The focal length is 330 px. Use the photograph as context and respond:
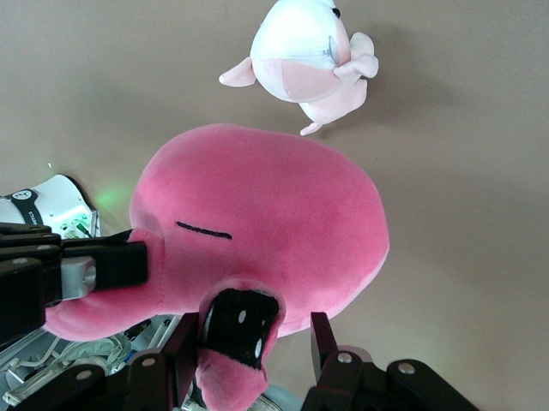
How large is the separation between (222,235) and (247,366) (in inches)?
2.67

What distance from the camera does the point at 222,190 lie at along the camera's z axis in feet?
0.618

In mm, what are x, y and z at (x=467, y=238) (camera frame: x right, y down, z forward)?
(268, 44, 461)

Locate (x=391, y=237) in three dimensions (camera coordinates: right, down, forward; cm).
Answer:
(17.9, 4.8, 51.5)

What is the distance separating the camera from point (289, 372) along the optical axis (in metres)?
0.771

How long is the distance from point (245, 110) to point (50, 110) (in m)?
0.582

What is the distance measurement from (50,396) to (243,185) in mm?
126

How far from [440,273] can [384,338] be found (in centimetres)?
17.5

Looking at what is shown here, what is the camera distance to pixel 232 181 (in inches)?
7.54

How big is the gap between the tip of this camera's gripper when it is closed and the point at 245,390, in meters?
0.029

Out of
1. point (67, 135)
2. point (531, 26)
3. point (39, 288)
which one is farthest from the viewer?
point (67, 135)

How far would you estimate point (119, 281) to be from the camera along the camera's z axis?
0.540ft

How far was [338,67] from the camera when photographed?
0.319 m

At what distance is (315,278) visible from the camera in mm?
188

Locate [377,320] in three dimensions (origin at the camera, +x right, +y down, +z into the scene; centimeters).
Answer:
(18.0, 20.2, 58.7)

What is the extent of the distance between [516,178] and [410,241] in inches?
6.35

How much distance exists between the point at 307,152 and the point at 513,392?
0.567 meters

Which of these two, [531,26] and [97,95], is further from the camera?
[97,95]

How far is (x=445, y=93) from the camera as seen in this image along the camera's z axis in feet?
1.340

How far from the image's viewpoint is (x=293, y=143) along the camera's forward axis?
0.723 feet

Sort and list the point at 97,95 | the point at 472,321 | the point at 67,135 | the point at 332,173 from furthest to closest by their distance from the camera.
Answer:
the point at 67,135 > the point at 97,95 > the point at 472,321 > the point at 332,173

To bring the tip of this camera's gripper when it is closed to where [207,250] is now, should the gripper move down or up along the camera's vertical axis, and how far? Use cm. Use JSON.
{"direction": "up", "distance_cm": 3.6}

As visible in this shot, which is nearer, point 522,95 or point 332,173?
point 332,173

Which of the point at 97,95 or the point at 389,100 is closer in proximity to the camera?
the point at 389,100

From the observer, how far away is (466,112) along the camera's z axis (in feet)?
1.332

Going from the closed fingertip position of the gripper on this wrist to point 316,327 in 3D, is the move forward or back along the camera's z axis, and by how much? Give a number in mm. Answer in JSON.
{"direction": "back", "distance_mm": 23}

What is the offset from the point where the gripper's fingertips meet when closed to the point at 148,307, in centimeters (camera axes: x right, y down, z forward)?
(-5.6, -0.7, 1.0)
